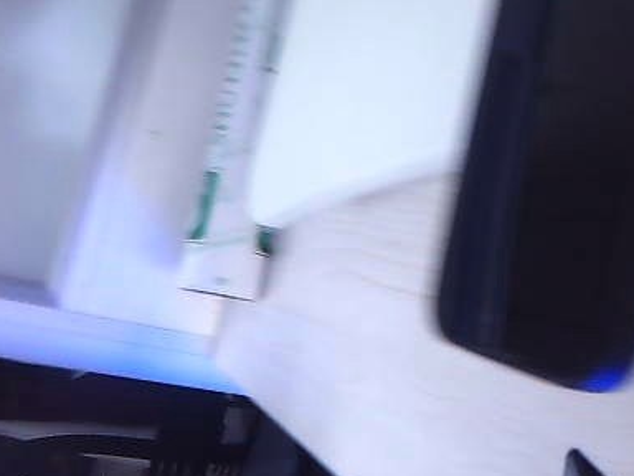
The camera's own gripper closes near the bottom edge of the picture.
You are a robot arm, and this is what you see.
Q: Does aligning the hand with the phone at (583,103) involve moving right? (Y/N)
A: Y
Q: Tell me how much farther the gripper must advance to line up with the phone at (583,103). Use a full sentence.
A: Along the gripper's pointing direction, the phone at (583,103) lies ahead of the fingertips by 4.1 inches.
